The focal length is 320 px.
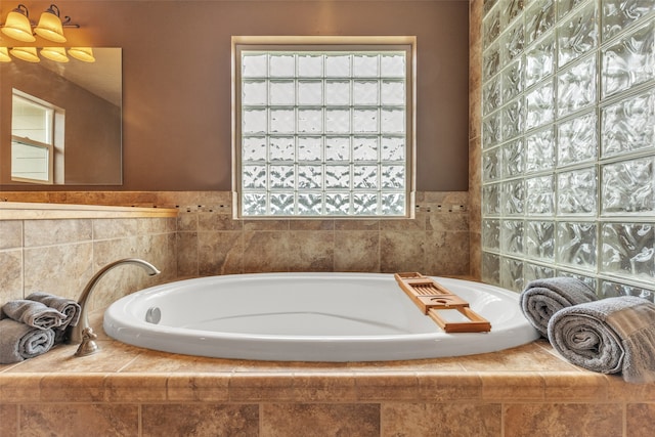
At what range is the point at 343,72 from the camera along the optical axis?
208 centimetres

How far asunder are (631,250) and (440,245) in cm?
108

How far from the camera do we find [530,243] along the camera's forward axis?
4.54 feet

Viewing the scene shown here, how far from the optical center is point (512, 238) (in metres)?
1.53

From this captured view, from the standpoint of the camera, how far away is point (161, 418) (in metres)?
0.68

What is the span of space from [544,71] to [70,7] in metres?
2.66

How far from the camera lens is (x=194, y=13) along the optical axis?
6.52 feet

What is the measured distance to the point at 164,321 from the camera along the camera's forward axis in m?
1.35

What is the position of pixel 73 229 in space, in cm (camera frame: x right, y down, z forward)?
(-92, 4, 115)

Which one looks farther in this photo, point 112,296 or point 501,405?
point 112,296

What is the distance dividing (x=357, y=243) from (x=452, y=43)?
1.38 metres

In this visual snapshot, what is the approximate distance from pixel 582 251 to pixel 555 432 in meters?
0.65

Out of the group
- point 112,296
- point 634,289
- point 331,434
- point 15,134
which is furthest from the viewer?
point 15,134

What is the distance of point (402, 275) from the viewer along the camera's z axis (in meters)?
1.69

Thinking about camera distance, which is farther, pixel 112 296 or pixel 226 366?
pixel 112 296

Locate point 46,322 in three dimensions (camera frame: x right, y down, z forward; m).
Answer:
(-0.74, 0.27, 0.84)

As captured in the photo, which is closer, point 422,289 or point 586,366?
point 586,366

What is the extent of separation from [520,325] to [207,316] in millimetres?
1333

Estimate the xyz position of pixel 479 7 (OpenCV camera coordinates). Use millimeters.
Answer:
(882, -1223, 1854)

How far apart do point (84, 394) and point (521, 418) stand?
0.93 metres

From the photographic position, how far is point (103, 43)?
6.50ft

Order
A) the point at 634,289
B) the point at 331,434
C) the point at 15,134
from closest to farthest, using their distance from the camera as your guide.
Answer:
the point at 331,434 < the point at 634,289 < the point at 15,134

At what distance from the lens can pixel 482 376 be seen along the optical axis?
0.68 metres
